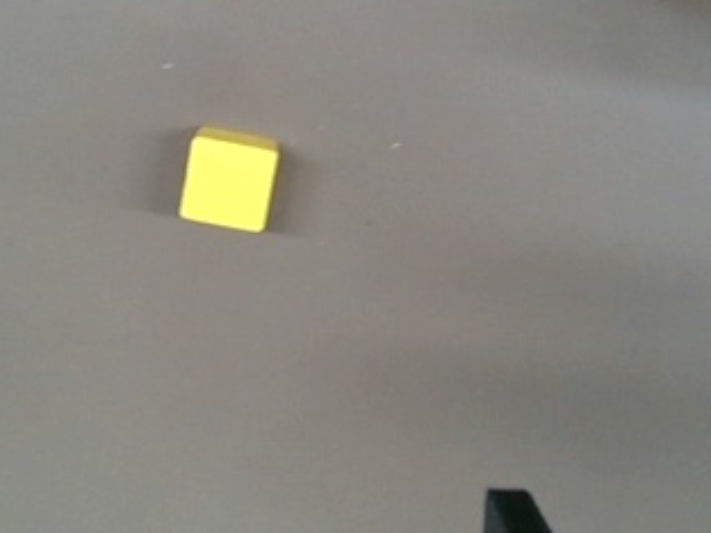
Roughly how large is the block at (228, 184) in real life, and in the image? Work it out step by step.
Actual size ≈ 5.5 cm
Edges: (221, 226), (238, 134)
Size in the image = sqrt((238 - 221)^2 + (226 - 134)^2) = 94 px
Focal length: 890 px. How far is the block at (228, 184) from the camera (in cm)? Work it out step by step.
Distance from the camera = focal length * actual size / size in the image = 890 * 5.5 / 94 = 52.1 cm
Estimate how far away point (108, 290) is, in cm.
57.6
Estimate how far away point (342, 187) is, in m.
0.562
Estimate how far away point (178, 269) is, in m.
0.574
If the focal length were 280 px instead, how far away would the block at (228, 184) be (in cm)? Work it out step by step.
Distance from the camera = focal length * actual size / size in the image = 280 * 5.5 / 94 = 16.4 cm
